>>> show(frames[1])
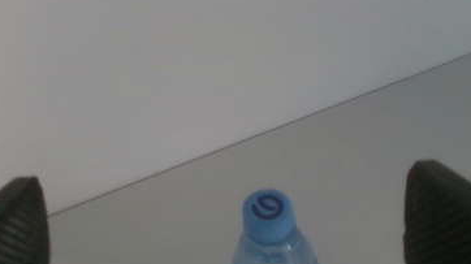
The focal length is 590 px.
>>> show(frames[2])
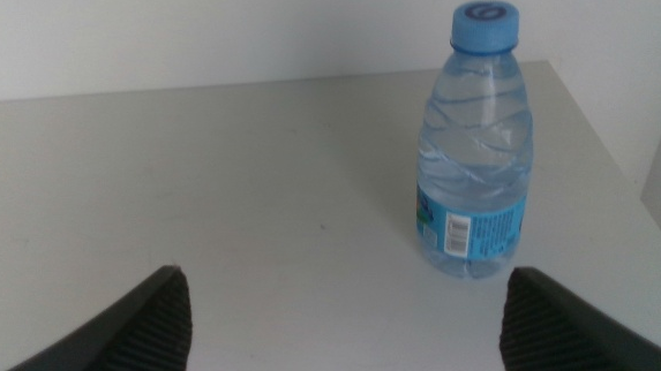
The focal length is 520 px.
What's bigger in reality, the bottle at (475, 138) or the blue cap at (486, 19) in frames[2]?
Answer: The bottle.
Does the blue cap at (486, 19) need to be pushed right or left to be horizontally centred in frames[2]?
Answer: Left.
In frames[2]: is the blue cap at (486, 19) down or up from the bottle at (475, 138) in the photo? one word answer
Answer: Up.
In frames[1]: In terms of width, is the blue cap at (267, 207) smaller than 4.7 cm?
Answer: Yes.
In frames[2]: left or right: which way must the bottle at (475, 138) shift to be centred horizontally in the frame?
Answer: Left.
